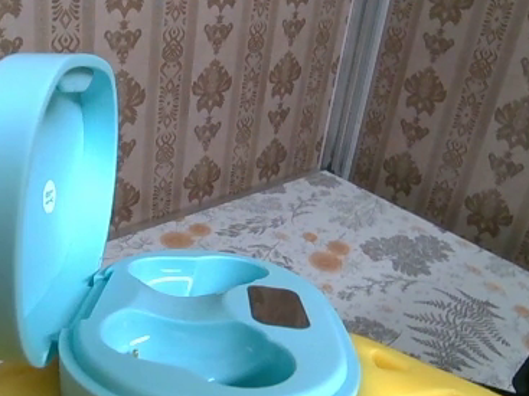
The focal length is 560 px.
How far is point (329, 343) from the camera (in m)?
0.073
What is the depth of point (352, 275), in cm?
65.9
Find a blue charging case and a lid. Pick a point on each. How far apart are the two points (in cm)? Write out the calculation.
Blue charging case: at (172, 329), depth ≈ 7.9 cm
Lid: at (48, 163), depth ≈ 8.9 cm
Offset in the image plane ≈ 3.1 cm
Depth offset = 8.9 - 7.9 = 1.0 cm
Total distance = sqrt(offset in the image plane^2 + depth offset^2) = sqrt(3.1^2 + 1.0^2) = 3.3 cm
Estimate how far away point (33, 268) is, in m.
0.078
